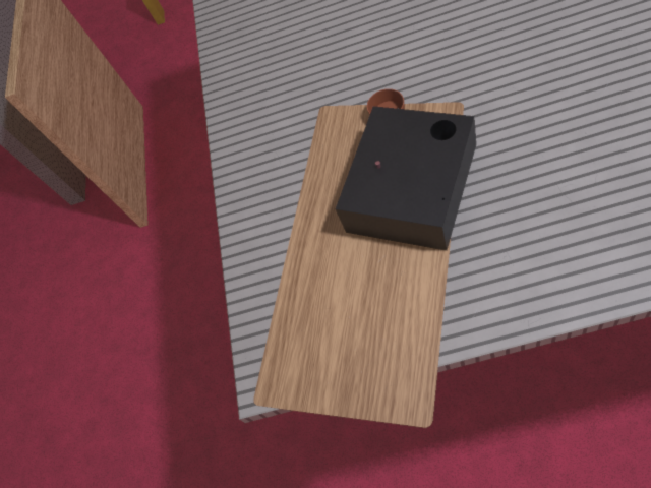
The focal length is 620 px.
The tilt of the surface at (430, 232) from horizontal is 90°.
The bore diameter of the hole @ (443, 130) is 4.1 cm.
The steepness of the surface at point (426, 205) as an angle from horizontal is 0°.
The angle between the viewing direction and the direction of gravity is 32°.
